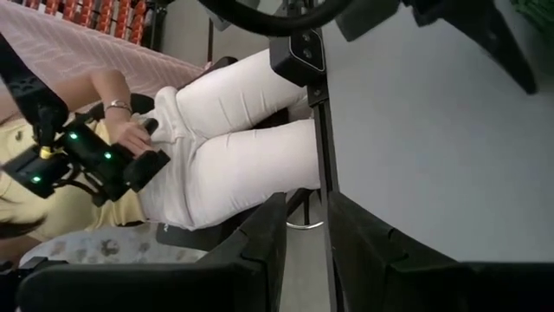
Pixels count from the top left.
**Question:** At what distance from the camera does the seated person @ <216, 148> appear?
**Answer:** 25.4 inches

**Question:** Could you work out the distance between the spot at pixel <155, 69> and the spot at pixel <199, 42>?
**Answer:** 31.4 inches

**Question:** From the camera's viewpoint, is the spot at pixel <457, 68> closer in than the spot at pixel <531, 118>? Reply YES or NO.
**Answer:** NO

